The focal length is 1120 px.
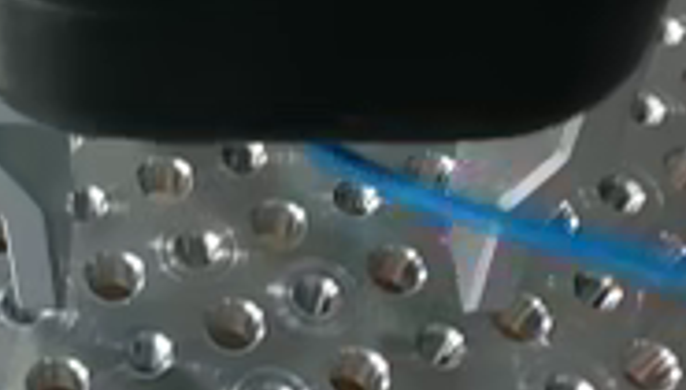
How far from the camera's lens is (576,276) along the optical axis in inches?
7.39

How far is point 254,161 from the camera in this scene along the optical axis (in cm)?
18.8

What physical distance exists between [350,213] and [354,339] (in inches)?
0.90

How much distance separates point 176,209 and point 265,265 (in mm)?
17

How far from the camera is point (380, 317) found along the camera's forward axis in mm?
177

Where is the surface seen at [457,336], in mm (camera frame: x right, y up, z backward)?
(18, -22, -178)

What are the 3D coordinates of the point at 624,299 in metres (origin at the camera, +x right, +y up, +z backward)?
(0.044, -0.017, -0.187)

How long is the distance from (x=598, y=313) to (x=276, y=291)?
0.167 feet

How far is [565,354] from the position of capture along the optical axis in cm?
17.9

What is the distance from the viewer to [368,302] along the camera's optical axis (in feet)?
0.583

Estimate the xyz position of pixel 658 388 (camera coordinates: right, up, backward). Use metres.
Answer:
(0.047, -0.029, -0.179)

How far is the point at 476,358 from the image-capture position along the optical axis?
0.578ft

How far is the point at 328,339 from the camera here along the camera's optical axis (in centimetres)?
17.3

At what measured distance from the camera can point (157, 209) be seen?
18.0 cm

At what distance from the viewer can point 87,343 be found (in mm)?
165

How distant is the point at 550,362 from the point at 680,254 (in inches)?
1.26
